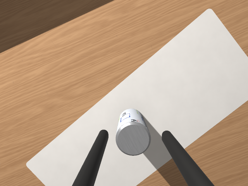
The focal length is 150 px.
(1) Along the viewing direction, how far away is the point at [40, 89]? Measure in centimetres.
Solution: 38.5 centimetres
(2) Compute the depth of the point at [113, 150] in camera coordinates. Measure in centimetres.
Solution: 40.0 centimetres
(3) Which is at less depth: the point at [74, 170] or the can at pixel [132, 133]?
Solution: The can at pixel [132, 133]
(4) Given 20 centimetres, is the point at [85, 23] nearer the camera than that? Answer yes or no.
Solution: No
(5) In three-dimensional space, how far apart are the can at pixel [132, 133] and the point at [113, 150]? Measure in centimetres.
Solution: 16.4 centimetres
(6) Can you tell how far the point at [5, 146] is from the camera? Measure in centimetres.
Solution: 40.4 centimetres
